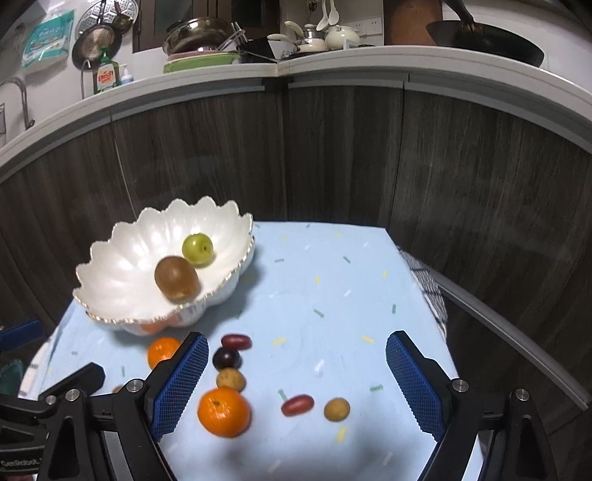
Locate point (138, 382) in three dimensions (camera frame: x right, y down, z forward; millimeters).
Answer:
(-56, 49, 64)

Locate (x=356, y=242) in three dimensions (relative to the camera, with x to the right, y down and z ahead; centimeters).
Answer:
(10.2, 0.3, 40.8)

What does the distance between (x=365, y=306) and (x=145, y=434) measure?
28.2 cm

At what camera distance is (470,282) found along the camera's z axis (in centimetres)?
34.6

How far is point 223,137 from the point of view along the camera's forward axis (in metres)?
0.580

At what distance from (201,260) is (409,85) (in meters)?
0.433

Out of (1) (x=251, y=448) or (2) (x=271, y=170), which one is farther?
(2) (x=271, y=170)

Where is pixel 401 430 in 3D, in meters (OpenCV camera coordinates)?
(0.095, 0.165, 0.157)

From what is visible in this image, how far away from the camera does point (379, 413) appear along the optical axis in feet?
0.576

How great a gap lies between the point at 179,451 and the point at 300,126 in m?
0.671

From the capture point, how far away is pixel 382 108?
38.5 cm

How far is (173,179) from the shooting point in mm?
549

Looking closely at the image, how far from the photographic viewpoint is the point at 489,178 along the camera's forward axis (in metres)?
0.271

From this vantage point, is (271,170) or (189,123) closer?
(189,123)

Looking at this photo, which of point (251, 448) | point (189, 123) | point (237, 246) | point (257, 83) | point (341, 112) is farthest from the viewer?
point (257, 83)

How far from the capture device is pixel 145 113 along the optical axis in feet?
1.424

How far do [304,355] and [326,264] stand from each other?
6.07 inches

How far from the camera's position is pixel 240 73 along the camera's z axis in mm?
500

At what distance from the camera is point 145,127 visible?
0.449 meters

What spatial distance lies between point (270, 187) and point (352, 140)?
32.5 centimetres

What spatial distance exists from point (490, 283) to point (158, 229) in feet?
1.908

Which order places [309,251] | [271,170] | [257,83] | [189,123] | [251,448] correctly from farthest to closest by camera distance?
1. [271,170]
2. [257,83]
3. [189,123]
4. [309,251]
5. [251,448]

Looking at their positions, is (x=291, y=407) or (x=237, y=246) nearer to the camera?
(x=291, y=407)
